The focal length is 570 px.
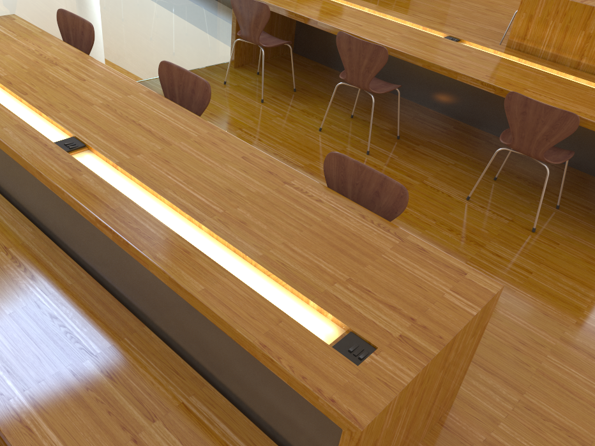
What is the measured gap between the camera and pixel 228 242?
1.82 metres

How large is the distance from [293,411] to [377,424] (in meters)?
0.23

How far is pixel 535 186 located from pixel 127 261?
8.93 feet

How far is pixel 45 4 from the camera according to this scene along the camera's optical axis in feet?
11.5

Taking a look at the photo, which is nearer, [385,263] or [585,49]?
[385,263]

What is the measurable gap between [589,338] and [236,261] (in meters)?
1.70

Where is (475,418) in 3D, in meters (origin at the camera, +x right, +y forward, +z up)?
(0.66, 2.10, -0.72)

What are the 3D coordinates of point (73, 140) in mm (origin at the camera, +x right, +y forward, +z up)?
(-894, 2249, 331)

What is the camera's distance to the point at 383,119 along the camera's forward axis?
417 cm

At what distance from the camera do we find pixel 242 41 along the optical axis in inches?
181

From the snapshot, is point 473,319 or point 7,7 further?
point 7,7

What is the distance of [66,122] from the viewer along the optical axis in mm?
2346

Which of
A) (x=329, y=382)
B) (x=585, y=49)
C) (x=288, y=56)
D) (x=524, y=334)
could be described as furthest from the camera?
(x=288, y=56)

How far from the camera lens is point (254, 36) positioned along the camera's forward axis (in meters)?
4.02

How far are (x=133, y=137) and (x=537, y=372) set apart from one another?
191 centimetres

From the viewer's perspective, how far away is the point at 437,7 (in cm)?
549

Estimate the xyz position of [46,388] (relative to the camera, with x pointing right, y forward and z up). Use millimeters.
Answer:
(-743, 1659, -491)

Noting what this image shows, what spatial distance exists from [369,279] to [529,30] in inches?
111

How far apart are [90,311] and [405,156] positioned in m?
2.42

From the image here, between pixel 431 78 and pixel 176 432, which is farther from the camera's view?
pixel 431 78

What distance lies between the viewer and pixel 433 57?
3.55 meters

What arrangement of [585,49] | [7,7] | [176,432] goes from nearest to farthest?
[176,432], [7,7], [585,49]

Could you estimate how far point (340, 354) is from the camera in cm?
148
